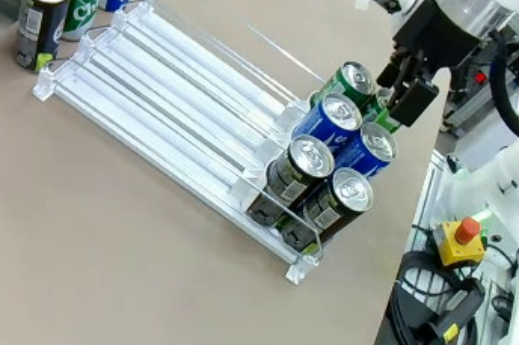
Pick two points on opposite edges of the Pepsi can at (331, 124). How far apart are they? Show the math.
True size ≈ 5.1 cm
Edge pixels: (311, 109), (349, 138)
Size in pixels = √((349 − 311)² + (138 − 109)²) = 48 px
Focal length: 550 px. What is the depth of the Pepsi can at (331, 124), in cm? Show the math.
Depth = focal length × true size / size in pixels = 550 × 5.1 / 48 = 58.4 cm
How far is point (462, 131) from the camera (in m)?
2.504
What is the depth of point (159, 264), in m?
0.563
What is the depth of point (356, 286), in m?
0.663
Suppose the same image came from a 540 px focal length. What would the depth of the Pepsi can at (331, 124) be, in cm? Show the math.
Depth = focal length × true size / size in pixels = 540 × 5.1 / 48 = 57.4 cm
